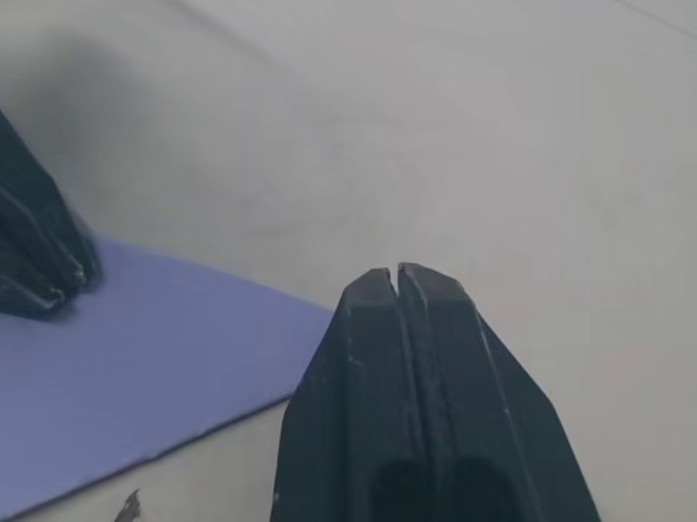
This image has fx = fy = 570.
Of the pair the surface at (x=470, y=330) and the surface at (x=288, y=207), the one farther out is the surface at (x=288, y=207).
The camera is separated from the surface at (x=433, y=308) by 8 cm.
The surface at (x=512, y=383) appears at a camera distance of 7 cm.
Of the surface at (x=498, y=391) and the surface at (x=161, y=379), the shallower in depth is the surface at (x=498, y=391).
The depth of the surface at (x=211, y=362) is 10 cm.
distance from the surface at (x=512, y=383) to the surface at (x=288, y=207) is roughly 8 cm
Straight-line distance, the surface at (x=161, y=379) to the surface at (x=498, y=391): 6 cm.
